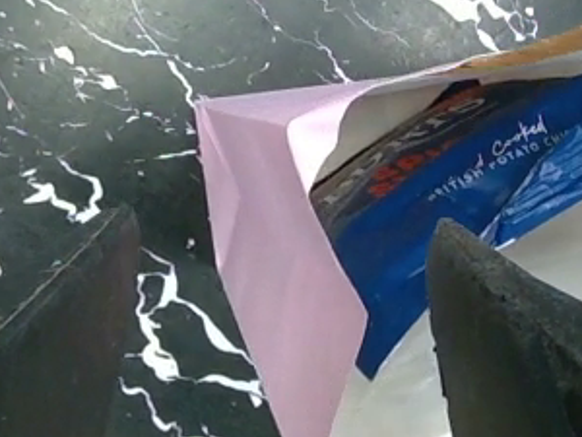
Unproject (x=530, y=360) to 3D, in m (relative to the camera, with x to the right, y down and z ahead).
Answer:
(0.025, 0.015, 0.083)

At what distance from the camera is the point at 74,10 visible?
1.062ft

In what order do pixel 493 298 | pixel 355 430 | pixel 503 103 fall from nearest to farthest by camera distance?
1. pixel 493 298
2. pixel 355 430
3. pixel 503 103

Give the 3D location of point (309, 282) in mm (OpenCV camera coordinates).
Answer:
(4, 13, 167)

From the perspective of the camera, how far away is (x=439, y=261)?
0.13 meters

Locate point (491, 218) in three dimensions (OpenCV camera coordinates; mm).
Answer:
(52, 0, 200)

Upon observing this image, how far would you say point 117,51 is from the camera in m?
0.33

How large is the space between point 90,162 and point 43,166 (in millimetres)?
20

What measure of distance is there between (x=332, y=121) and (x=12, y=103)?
22.0 centimetres

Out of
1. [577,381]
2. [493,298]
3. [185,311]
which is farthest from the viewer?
[185,311]

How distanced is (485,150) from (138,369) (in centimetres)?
21.2

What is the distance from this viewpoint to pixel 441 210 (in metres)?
0.21

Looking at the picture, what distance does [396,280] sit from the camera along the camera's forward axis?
0.19 metres

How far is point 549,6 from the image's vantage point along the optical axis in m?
0.37

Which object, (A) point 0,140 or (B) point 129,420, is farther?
(B) point 129,420

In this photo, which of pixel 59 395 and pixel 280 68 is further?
pixel 280 68

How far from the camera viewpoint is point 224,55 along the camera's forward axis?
341mm

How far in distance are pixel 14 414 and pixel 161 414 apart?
0.958ft

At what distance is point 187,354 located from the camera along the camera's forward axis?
36.4 centimetres

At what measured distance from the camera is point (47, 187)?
336 millimetres

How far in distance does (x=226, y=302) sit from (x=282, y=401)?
7.09 inches

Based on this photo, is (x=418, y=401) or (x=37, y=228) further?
(x=37, y=228)

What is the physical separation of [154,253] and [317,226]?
212 millimetres
